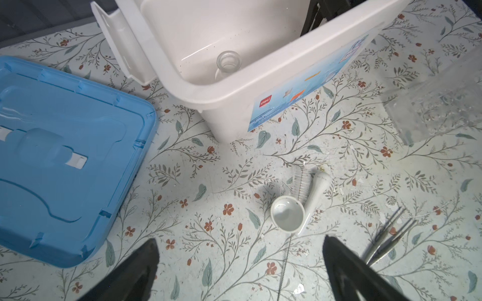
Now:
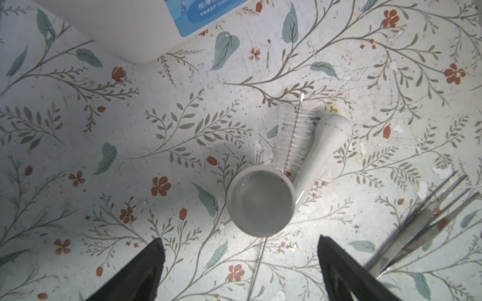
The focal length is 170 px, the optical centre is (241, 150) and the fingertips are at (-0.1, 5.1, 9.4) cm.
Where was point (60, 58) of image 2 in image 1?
[183, 141]
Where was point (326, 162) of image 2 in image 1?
[321, 198]
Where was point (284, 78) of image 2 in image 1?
[294, 152]
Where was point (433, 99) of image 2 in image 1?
[377, 164]
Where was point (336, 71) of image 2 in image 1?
[321, 149]
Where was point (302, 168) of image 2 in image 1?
[307, 201]
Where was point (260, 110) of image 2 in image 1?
[282, 168]
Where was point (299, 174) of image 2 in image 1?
[306, 205]
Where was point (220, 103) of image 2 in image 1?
[261, 165]
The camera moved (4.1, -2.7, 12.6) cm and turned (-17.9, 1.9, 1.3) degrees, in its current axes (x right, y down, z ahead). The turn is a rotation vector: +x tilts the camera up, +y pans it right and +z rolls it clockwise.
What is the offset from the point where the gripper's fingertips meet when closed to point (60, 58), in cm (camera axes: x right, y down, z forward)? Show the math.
In image 1: (183, 141)
Lens distortion: small
With the camera's turn undone = (183, 141) rotated by (17.9, -1.9, -1.3) degrees = (172, 86)
Shift in x = 172 − 60 = 112 px
Pixels from centre = 172 − 241 = -69 px
Depth = (focal length × move right − pixels from centre × move ahead) ÷ shift = (170 × 4.1 − (-69) × 12.6) ÷ 112 = (697 − (-869.4)) ÷ 112 = 1566.4 ÷ 112 = 14.0 cm
Right of the camera ≈ -15.0 cm
Down from the camera ≈ -7.2 cm
From the fingertips = (right, down, depth) − fingertips = (-15.0, -7.2, 14.0) − (-0.1, 5.1, 9.4) = (-14.9, -12.3, 4.6) cm
Would the fingertips close on that exact spot? no
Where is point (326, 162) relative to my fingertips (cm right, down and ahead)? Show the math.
In image 1: (321, 198)
Lens distortion: small, but non-square pixels can throw off triangulation
Depth ≈ 13.6 cm
Right of the camera = (x − centre x) × depth ÷ focal length = (326 − 241) × 13.6 ÷ 170 = 6.8 cm
Down from the camera = (y − centre y) × depth ÷ focal length = (162 − 150) × 13.6 ÷ 170 = 1.0 cm
From the fingertips = (right, down, depth) − fingertips = (6.8, 1.0, 13.6) − (-0.1, 5.1, 9.4) = (6.9, -4.1, 4.2) cm
Would the fingertips close on that exact spot? no
